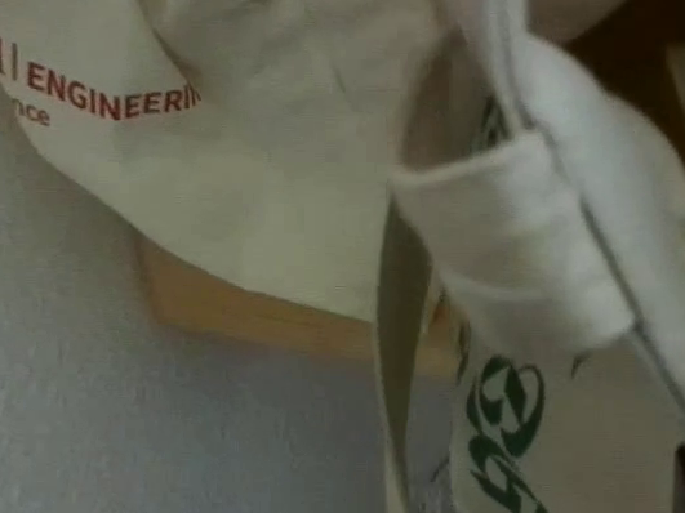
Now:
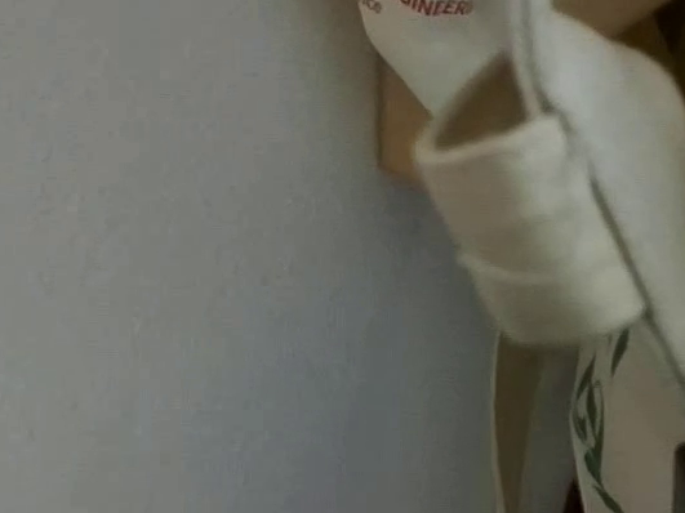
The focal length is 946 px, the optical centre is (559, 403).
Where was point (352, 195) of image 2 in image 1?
[114, 365]
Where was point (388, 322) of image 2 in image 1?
[213, 510]
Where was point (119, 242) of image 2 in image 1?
out of view
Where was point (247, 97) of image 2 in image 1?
out of view
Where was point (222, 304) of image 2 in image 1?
out of view
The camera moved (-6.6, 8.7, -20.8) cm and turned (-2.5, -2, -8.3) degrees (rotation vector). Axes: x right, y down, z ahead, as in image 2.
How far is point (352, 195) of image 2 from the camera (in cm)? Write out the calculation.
Same point in image 1: (114, 365)
Lens distortion: small
Without the rotation = (114, 365) rotated by (2.5, 2, 8.3) degrees = (165, 264)
Disparity in x = 165 − 352 = -187 px
Pixels from centre = 165 − 559 = -394 px
Depth = (focal length × move right − pixels from centre × move ahead) / disparity = (946 × (-6.6) − (-394) × (-20.8)) / (-187) = (-6243.6 − 8195.2) / (-187) = -14438.8 / (-187) = 77.2 cm
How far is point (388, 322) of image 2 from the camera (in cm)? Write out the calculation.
Same point in image 1: (213, 510)
Lens distortion: small
Without the rotation = (213, 510) rotated by (2.5, 2, 8.3) degrees = (242, 420)
Disparity in x = 242 − 388 = -146 px
Pixels from centre = 242 − 559 = -317 px
Depth = (focal length × move right − pixels from centre × move ahead) / disparity = (946 × (-6.6) − (-317) × (-20.8)) / (-146) = (-6243.6 − 6593.6) / (-146) = -12837.2 / (-146) = 87.9 cm
